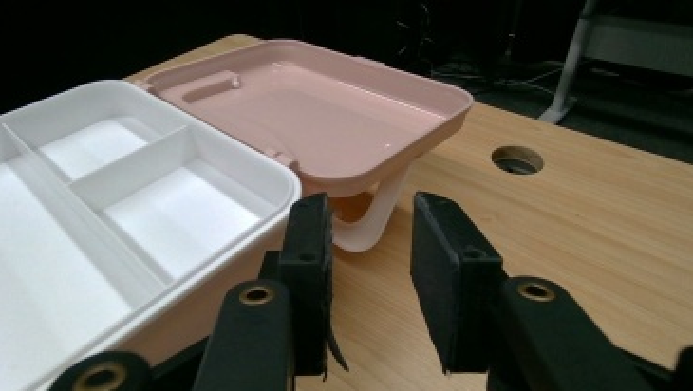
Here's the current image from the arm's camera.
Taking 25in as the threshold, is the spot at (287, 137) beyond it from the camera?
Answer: Nope.
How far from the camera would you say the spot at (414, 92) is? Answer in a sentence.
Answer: The photo places the spot at (414, 92) at a depth of 12.9in.
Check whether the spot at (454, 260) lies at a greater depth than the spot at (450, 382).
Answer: Nope.
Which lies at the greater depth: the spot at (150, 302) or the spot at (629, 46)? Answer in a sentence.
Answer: Between the spot at (150, 302) and the spot at (629, 46), the object deeper in the scene is the spot at (629, 46).
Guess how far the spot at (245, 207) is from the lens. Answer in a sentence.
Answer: The camera is separated from the spot at (245, 207) by 8.6in.
